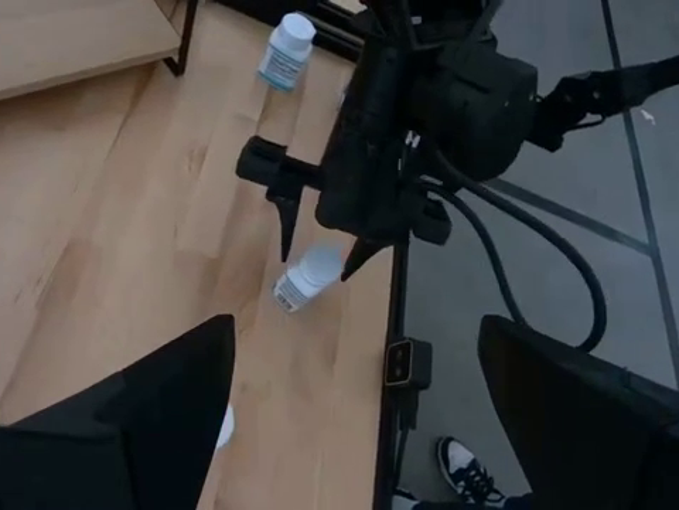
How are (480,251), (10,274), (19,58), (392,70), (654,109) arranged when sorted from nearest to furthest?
(392,70)
(10,274)
(19,58)
(480,251)
(654,109)

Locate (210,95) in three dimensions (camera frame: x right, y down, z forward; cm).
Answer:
(-15.5, -19.0, 54.2)

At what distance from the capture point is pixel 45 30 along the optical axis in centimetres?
43.4

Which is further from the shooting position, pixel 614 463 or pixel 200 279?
pixel 200 279

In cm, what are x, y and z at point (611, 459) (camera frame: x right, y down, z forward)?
(4.0, 3.0, 6.7)

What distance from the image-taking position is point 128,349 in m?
0.40

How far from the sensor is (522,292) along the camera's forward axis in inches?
72.36

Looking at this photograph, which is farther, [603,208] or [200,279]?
[603,208]

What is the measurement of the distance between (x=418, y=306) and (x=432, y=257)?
0.714 ft

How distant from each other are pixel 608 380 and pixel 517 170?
2238mm

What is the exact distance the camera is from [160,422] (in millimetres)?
66

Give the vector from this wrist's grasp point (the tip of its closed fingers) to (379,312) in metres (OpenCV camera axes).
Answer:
(0.040, 0.045, 0.417)

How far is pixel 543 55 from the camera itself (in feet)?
8.59

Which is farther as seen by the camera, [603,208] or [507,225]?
[603,208]

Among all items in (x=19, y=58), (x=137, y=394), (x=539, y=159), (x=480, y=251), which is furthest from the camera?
(x=539, y=159)

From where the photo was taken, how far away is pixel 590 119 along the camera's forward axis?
0.71 meters

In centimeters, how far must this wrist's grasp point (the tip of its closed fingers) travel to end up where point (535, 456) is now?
4.3

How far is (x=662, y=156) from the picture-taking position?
106.43 inches

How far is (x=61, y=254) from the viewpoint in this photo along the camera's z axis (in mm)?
407

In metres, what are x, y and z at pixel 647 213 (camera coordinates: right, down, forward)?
(1.591, -0.216, 2.419)

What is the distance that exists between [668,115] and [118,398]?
11.992 ft

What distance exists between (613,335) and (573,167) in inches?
33.59

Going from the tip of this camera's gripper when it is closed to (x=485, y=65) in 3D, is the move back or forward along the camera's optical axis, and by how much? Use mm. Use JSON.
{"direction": "forward", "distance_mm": 166}

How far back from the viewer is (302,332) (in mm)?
478

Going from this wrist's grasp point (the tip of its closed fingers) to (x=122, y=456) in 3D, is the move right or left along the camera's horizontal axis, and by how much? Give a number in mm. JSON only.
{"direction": "left", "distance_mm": 33}

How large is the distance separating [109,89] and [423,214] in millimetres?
374

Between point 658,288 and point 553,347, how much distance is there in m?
2.58
